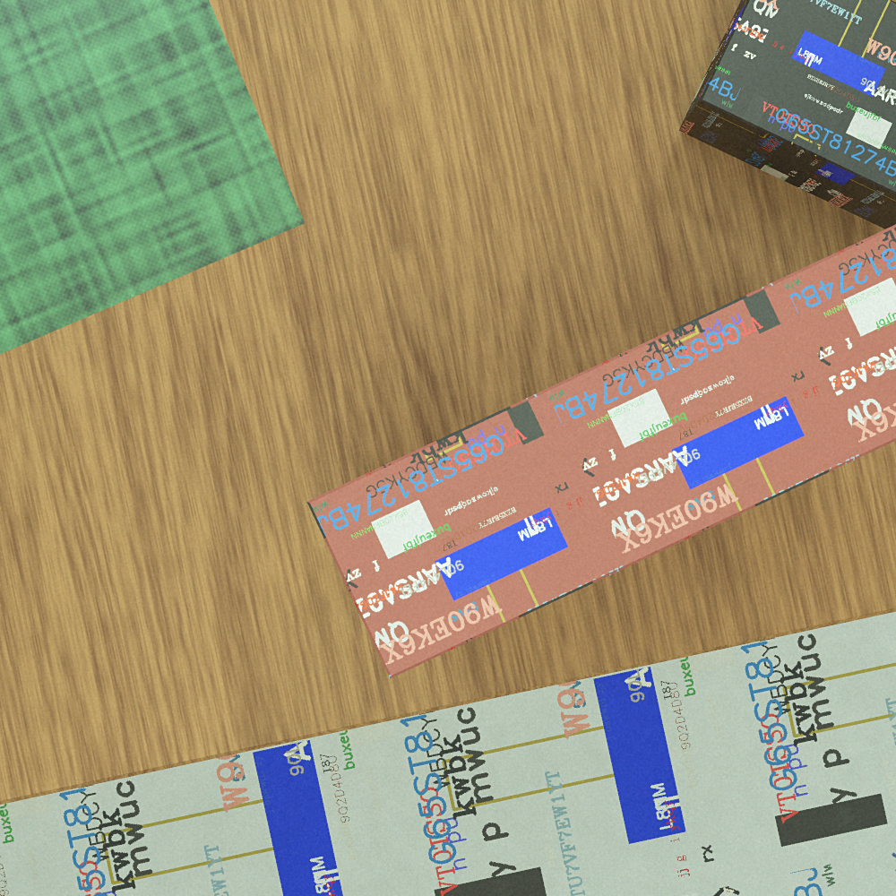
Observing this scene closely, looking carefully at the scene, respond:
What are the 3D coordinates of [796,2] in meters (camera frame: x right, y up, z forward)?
(0.141, 0.181, 0.702)

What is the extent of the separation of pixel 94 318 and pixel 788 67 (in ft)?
1.04

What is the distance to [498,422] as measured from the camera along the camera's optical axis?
0.51 meters

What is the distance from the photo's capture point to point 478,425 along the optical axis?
50.5 cm

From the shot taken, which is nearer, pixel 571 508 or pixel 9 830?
pixel 571 508

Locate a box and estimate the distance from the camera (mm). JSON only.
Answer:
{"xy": [621, 459], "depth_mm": 505}

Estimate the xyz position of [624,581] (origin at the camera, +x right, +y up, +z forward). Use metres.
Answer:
(0.078, -0.059, 0.766)

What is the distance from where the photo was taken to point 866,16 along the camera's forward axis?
27.64 inches

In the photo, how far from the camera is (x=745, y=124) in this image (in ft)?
2.32

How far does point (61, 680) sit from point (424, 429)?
19.5cm

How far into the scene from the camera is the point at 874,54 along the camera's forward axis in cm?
70.2

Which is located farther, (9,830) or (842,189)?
(9,830)

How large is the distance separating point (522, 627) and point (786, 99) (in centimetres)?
25.2

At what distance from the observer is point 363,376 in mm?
766

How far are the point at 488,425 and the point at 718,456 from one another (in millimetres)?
67

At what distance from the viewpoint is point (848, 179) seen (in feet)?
2.34

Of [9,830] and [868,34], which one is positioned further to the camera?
[9,830]

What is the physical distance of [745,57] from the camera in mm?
702
